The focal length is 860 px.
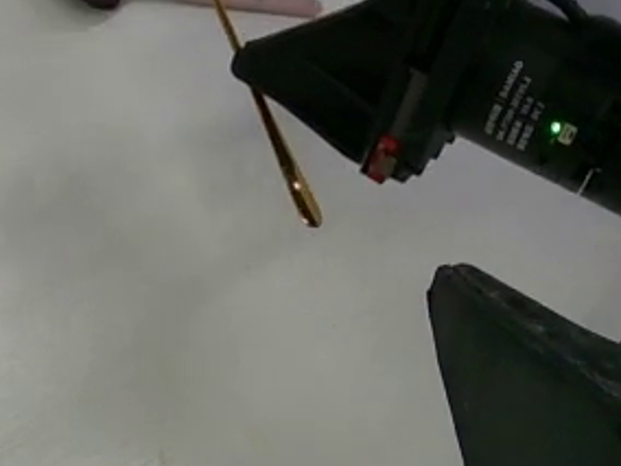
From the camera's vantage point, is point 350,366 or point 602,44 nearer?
point 602,44

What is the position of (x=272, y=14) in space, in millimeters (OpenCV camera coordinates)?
(-25, -141, 544)

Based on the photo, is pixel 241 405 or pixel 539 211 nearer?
pixel 241 405

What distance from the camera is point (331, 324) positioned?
0.498 metres

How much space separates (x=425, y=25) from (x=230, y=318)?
0.663ft

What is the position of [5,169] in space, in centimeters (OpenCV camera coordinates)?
(-14.5, -3.0, 39.1)

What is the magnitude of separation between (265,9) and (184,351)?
0.233m

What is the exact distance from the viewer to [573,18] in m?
0.312

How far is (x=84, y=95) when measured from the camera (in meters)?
0.433

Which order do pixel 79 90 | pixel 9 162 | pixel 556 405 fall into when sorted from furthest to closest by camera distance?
pixel 79 90 > pixel 9 162 > pixel 556 405

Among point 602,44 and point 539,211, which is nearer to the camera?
point 602,44

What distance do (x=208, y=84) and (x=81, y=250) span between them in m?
0.138

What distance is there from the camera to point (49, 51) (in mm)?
426

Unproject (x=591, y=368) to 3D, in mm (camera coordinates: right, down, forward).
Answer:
(31, 15, 99)

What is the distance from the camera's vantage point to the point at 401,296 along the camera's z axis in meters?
0.543

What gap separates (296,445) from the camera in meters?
0.456

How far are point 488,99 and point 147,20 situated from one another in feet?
0.776

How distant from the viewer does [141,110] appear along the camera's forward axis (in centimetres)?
45.4

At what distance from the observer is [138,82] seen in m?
0.458

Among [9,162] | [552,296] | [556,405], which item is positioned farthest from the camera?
[552,296]

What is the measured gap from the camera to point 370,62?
0.344m

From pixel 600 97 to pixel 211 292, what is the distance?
0.226 m

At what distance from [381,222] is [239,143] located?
113mm
